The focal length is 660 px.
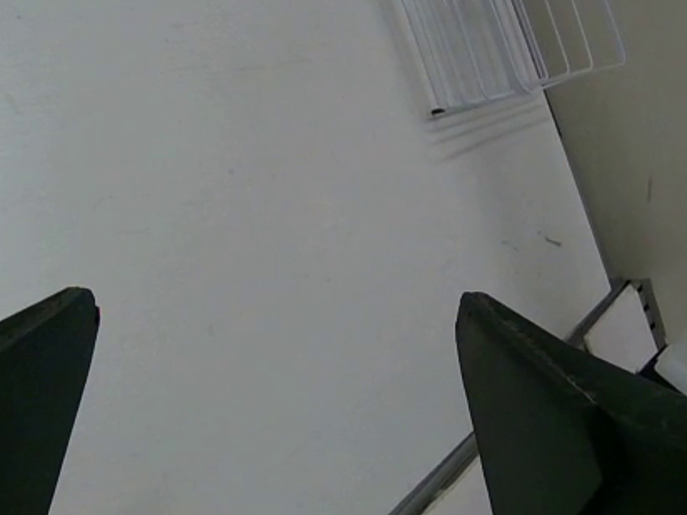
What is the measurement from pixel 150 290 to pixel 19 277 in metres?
0.086

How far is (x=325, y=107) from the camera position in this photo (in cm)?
58.4

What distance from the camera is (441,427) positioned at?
2.022ft

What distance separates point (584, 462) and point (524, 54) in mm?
886

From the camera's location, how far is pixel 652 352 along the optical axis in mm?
996

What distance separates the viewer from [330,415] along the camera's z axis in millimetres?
521

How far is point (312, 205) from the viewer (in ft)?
1.801

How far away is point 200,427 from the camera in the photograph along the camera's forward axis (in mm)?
436

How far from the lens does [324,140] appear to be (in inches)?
22.61

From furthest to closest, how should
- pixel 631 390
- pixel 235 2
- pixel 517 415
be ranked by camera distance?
pixel 235 2, pixel 517 415, pixel 631 390

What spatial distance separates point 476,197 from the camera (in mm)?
734

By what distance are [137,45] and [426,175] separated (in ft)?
1.070

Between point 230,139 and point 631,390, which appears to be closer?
point 631,390

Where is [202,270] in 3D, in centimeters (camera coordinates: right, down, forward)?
(-10.0, 0.9, 45.9)

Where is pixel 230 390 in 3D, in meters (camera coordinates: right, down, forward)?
(-0.079, 0.093, 0.459)

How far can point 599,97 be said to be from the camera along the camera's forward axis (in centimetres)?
95.6

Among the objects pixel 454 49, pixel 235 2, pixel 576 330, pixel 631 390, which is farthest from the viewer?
pixel 576 330

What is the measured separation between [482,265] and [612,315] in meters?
0.304

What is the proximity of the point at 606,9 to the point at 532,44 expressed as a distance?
106 mm

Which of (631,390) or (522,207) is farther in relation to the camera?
(522,207)

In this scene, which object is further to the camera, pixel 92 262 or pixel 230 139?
pixel 230 139

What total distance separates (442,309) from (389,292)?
7.8 cm

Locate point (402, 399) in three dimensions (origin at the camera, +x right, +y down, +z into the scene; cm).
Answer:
(5.1, 12.4, 58.6)
